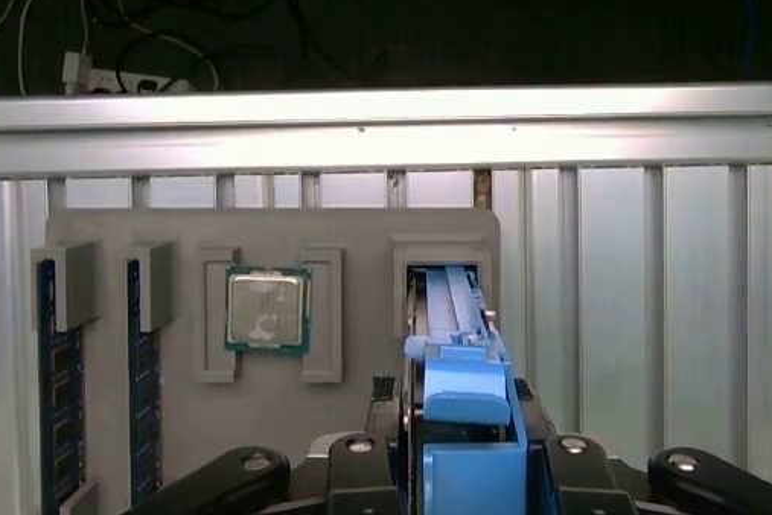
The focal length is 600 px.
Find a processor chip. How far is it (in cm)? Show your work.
Location: (265, 299)
Opposite edges: (228, 307), (307, 309)
Apparent size = sqrt((307 - 228)^2 + (309 - 307)^2) = 79 px
Physical size: about 3.5 cm
Distance from the camera = focal length * physical size / apparent size = 600 * 3.5 / 79 = 26.6 cm
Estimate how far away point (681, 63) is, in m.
1.123
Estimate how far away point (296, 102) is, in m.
0.281
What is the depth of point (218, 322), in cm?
26.7
